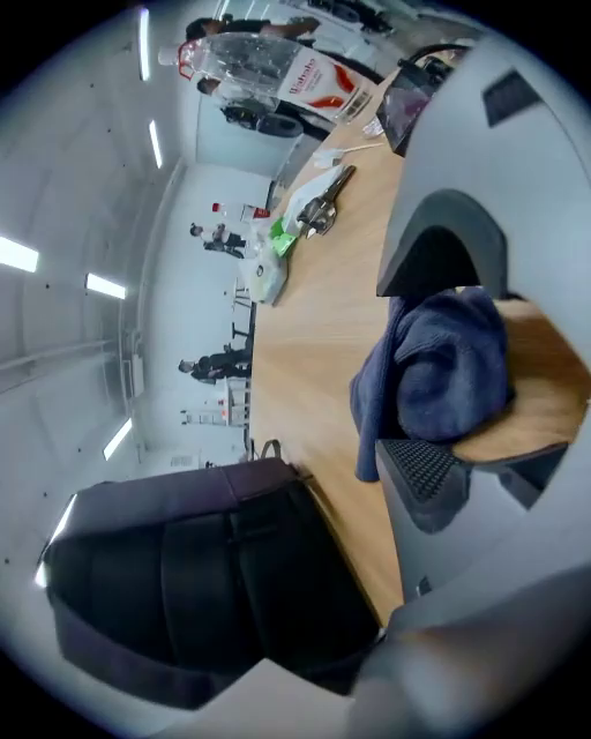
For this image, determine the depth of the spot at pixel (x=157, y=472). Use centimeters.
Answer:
Approx. 329 cm
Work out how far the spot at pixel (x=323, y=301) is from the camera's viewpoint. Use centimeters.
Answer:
Approx. 27 cm
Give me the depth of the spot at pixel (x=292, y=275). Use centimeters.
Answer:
Approx. 38 cm
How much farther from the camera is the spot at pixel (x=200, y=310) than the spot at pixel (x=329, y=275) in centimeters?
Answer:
Approx. 352 cm
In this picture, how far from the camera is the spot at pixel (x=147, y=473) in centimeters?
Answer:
Approx. 313 cm
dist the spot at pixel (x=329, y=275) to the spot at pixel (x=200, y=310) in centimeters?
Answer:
Approx. 441 cm
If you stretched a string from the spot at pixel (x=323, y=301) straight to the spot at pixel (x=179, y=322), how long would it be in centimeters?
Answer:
Approx. 452 cm
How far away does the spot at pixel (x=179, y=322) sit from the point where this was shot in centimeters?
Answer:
Approx. 367 cm
